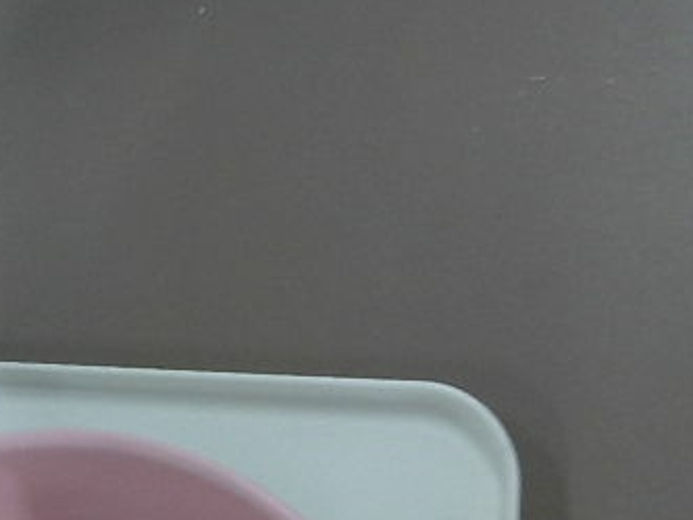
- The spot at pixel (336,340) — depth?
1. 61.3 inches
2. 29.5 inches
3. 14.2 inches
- 3
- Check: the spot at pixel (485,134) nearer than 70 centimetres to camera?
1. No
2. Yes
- 2
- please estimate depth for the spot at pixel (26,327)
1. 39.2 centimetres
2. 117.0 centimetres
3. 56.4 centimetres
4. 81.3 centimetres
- 1
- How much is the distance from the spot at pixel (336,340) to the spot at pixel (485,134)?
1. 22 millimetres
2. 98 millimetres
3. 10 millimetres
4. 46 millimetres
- 2
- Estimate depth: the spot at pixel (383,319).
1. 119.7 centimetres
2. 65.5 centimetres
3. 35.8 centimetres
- 3
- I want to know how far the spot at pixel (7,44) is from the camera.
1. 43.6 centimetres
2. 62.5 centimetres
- 1
